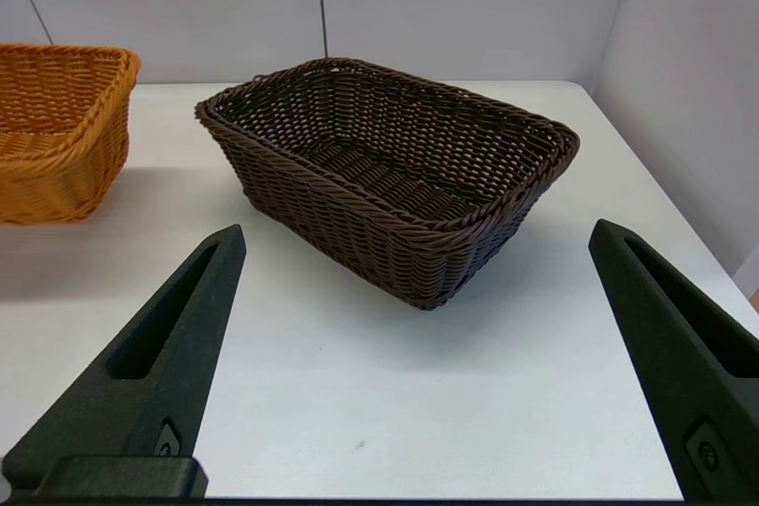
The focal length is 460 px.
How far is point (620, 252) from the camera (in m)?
0.110
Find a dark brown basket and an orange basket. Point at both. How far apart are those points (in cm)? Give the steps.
Dark brown basket: pixel (403, 167), depth ≈ 54.3 cm
Orange basket: pixel (25, 102), depth ≈ 51.6 cm
Gap across the image ≈ 44.0 cm
Depth gap = 54.3 − 51.6 = 2.7 cm
Straight-line distance = √(gap across the image² + depth gap²) = √(44.0² + 2.7²) = 44.1 cm
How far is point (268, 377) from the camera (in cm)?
35.0
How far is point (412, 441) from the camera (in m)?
0.309
